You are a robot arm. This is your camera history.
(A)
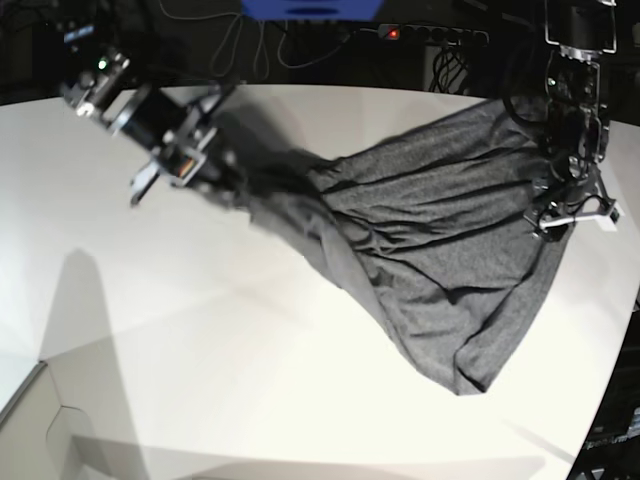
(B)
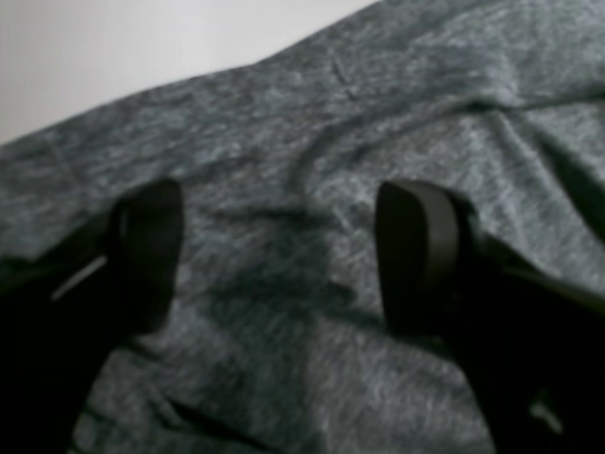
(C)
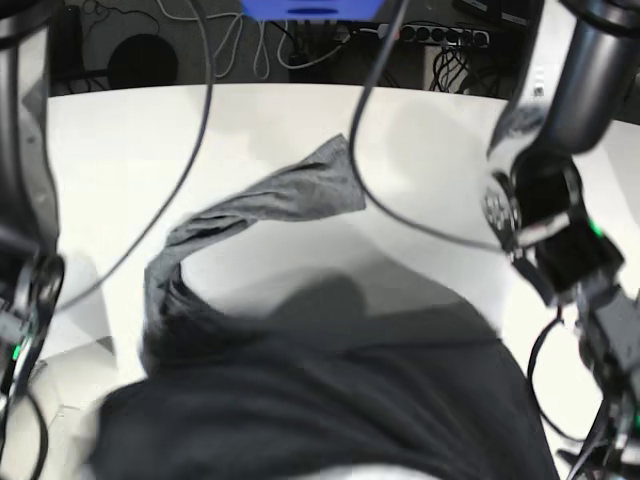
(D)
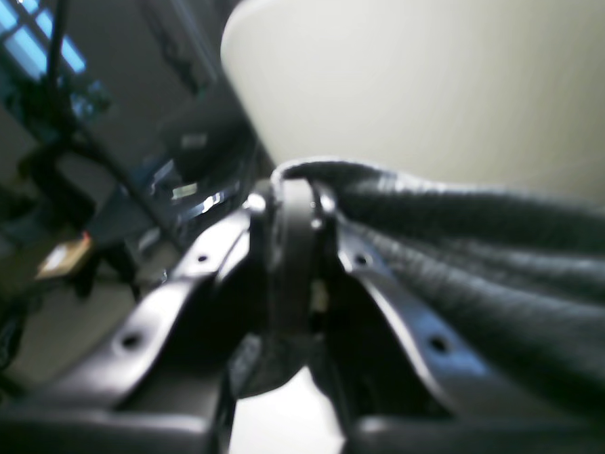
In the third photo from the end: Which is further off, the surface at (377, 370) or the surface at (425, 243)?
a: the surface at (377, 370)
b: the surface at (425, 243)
a
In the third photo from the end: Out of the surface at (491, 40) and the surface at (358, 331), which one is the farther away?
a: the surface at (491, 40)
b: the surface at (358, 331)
a
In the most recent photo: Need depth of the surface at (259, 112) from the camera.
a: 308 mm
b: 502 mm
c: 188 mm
b
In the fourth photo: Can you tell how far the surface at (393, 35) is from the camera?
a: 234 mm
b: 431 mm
b
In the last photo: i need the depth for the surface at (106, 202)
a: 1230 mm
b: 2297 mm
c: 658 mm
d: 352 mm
a
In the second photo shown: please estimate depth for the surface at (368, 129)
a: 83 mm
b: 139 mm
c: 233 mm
b
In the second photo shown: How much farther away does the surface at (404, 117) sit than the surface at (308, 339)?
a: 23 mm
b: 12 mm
a
